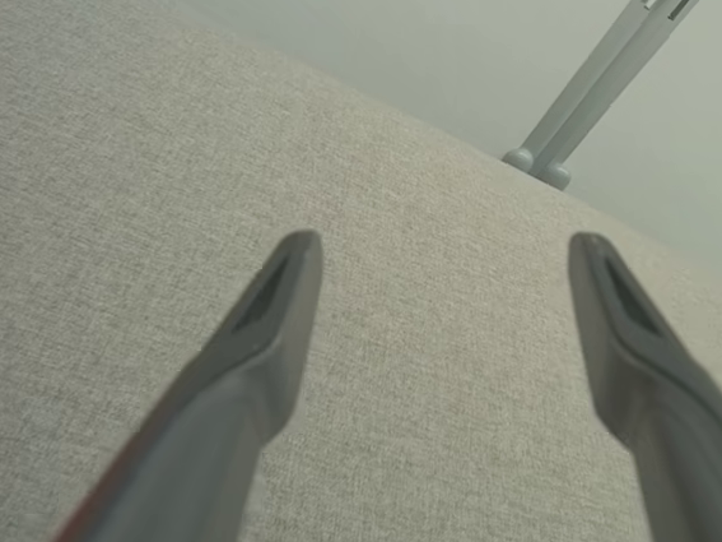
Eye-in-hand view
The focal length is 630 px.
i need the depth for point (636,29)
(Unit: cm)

63.8 cm.

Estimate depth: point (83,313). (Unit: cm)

19.9 cm.

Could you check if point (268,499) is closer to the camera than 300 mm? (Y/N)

Y.

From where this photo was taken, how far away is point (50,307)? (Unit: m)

0.195 m.

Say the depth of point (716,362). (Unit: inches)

13.7 in.

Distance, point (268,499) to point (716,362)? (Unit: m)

0.283 m.

